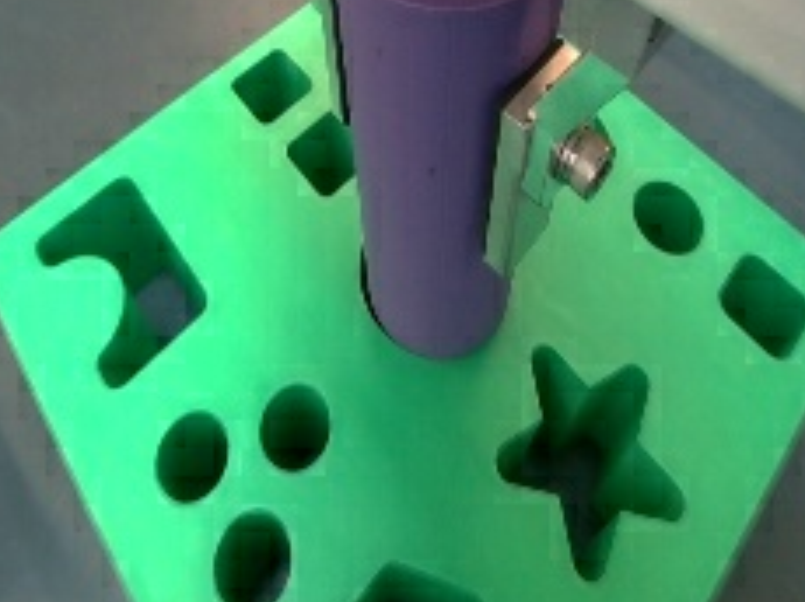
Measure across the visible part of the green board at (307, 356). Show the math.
Actual size ≈ 25.3 cm
Endpoints: (24, 215), (725, 565)
Size in pixels = √((725 − 24)² + (565 − 215)²) = 784 px
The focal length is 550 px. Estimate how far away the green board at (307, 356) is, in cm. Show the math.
Depth = focal length × actual size / size in pixels = 550 × 25.3 / 784 = 17.7 cm
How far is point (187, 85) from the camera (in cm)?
30.6
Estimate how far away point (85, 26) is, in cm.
32.6
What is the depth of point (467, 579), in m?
0.153
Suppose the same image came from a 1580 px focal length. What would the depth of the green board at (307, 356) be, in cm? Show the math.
Depth = focal length × actual size / size in pixels = 1580 × 25.3 / 784 = 51.0 cm
